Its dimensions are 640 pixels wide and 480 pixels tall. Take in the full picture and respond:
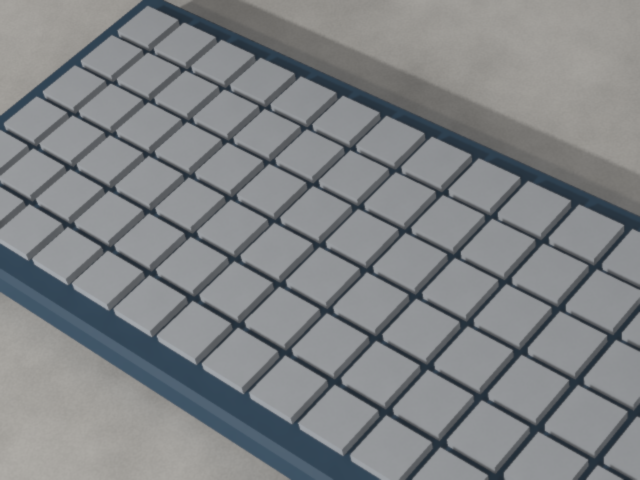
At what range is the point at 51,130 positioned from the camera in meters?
0.537

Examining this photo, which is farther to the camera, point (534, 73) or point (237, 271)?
point (534, 73)

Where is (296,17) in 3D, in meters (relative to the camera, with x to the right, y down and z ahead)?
(-0.009, -0.084, 0.582)

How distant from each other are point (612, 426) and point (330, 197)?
0.406ft

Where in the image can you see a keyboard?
(320,264)

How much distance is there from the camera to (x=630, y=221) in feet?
1.540

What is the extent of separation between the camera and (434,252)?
469 mm

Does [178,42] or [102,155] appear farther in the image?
[178,42]

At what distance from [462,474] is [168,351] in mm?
101

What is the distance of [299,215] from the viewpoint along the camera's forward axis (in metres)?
0.488

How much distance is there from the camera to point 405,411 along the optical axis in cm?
43.1

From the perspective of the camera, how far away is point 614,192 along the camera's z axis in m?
0.497

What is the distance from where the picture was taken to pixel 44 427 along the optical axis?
469 mm

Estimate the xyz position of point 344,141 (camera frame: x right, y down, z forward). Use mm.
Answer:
(8, -32, 510)

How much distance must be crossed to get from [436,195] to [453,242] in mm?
24

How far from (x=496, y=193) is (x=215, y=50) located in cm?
12.6

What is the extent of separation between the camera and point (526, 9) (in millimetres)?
565

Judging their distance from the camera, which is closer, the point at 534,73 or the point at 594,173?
the point at 594,173
